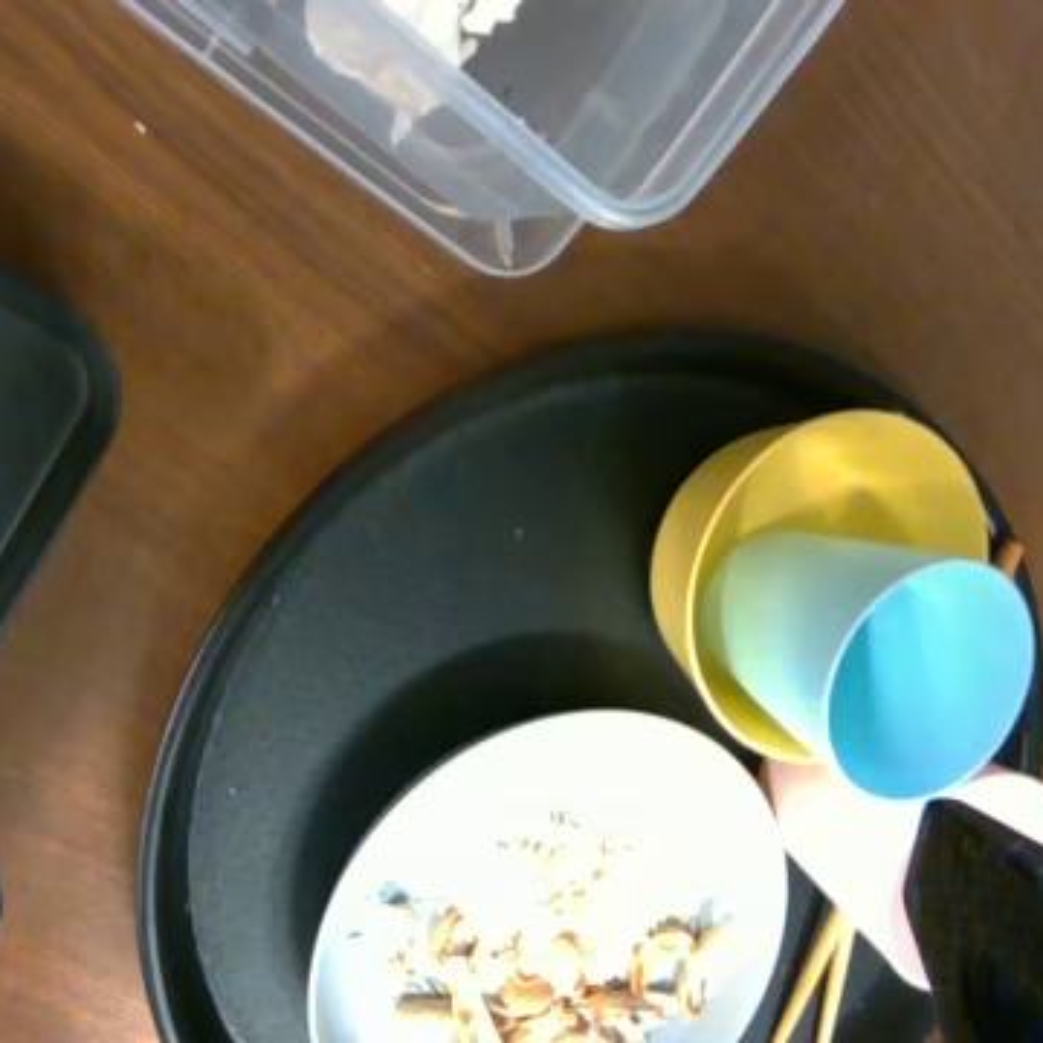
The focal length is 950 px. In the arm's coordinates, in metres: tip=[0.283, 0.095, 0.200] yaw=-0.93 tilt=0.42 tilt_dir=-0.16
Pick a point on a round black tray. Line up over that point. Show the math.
Round black tray: pixel (436, 618)
Going straight down, the gripper lands at: (249, 522)
Error right in the image ~ 0.061 m
Error up in the image ~ -0.035 m
Image right, in the arm's axes = (cos(yaw), sin(yaw)) = (cos(-0.93), sin(-0.93)) = (0.598, -0.802)
Image up, in the arm's axes = (-sin(yaw), cos(yaw)) = (0.802, 0.598)
Move = error right * image right + error up * image up = 0.061 * (0.598, -0.802) + (-0.035) * (0.802, 0.598) = (0.008, -0.070) m
New position = tip + move = (0.283, 0.095) + (0.008, -0.070) = (0.291, 0.025) m
Distance to move = sqrt(0.008**2 + (-0.070)**2) = 0.070 m
Lined up before the move (within 0.02 m)? 0.070 >= 0.02, so no
